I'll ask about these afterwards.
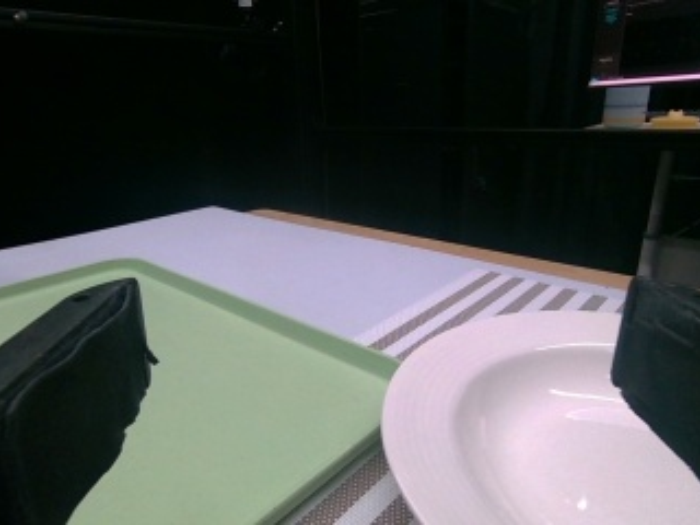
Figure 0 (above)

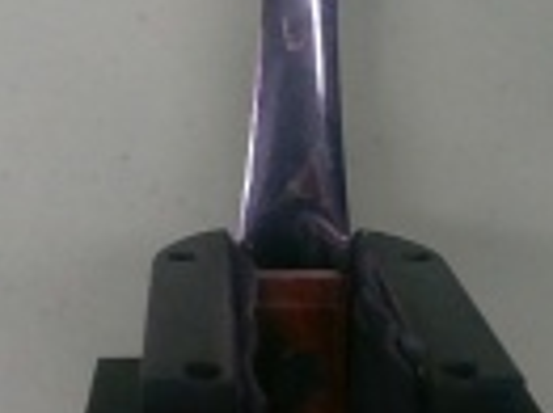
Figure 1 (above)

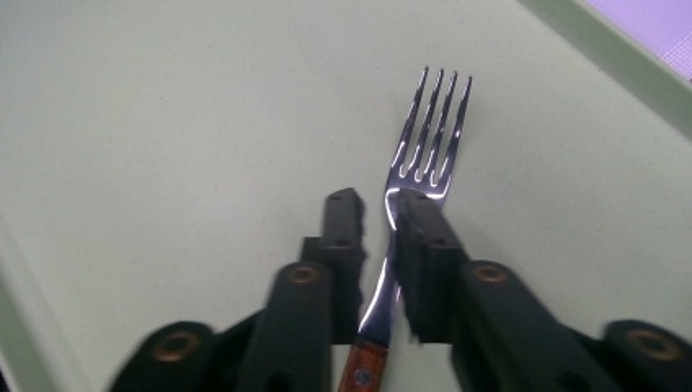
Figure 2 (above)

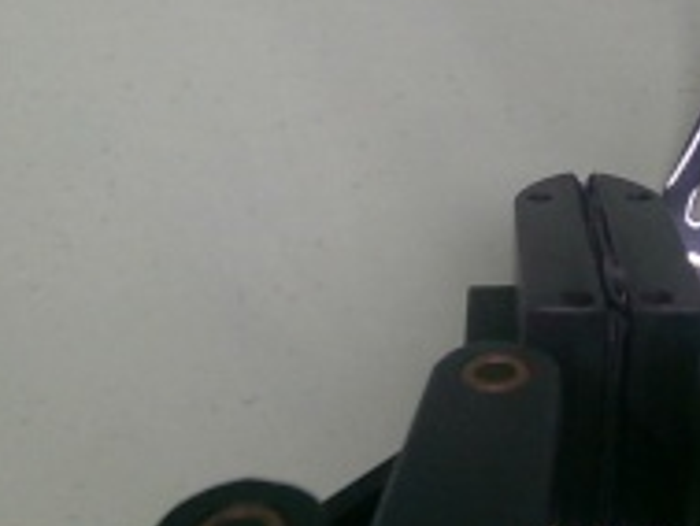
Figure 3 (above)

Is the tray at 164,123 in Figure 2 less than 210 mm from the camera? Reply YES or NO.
YES
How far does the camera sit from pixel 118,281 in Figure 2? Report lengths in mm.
152 mm
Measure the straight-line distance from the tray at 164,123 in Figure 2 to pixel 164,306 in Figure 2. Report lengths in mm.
84 mm
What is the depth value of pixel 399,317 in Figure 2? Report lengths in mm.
127 mm
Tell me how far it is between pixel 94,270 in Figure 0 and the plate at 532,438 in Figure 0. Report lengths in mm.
426 mm
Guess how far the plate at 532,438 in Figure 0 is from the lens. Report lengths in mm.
223 mm
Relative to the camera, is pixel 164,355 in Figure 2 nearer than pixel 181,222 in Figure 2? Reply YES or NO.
YES
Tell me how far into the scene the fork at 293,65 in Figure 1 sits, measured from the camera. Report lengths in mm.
95 mm
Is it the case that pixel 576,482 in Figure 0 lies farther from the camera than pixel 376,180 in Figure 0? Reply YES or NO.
NO
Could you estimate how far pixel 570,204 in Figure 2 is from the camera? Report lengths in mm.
139 mm
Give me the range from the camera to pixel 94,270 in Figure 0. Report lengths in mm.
468 mm
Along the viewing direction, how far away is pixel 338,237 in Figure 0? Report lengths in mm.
587 mm
